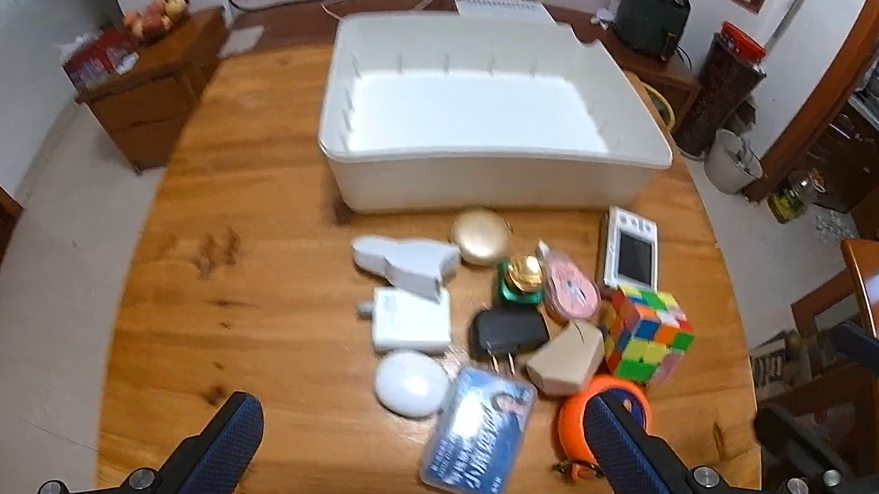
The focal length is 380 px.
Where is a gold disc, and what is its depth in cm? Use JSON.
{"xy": [481, 243], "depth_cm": 31.3}
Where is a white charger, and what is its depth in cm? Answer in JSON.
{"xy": [413, 318], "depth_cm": 27.4}
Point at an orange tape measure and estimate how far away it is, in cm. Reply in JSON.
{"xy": [573, 417], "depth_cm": 24.2}
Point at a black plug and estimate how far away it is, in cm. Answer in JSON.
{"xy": [505, 333], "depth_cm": 27.4}
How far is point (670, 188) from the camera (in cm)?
37.3
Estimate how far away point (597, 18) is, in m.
1.064
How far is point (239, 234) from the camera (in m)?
0.330
